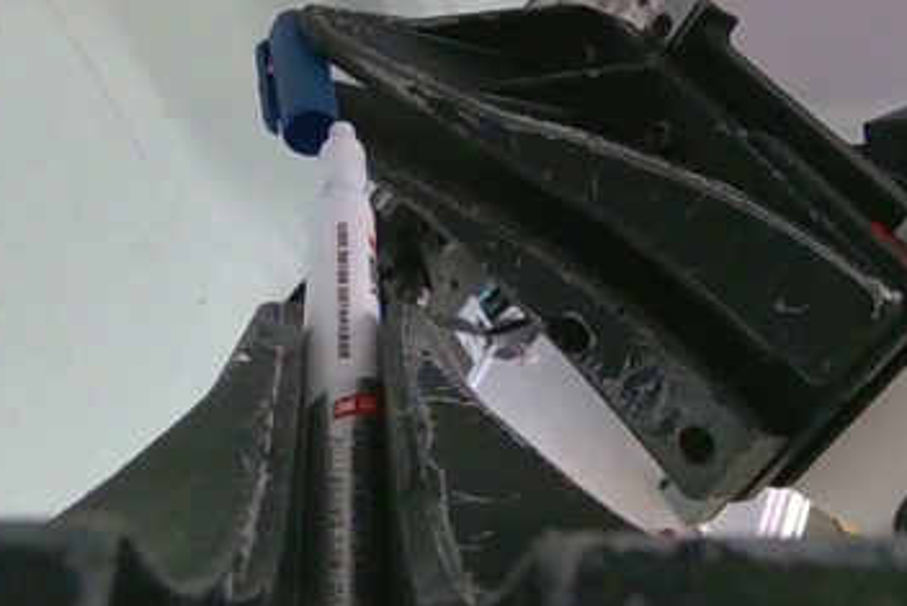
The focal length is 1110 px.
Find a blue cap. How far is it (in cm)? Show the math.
Location: (297, 96)
Edge pixels: (277, 19), (311, 154)
Span in pixels = sqrt((311 - 277)^2 + (154 - 19)^2) = 139 px
Physical span: about 2.9 cm
Distance from the camera = focal length * physical span / span in pixels = 1110 * 2.9 / 139 = 23.2 cm
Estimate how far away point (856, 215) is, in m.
0.219
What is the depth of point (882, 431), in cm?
21.5
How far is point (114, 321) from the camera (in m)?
0.460
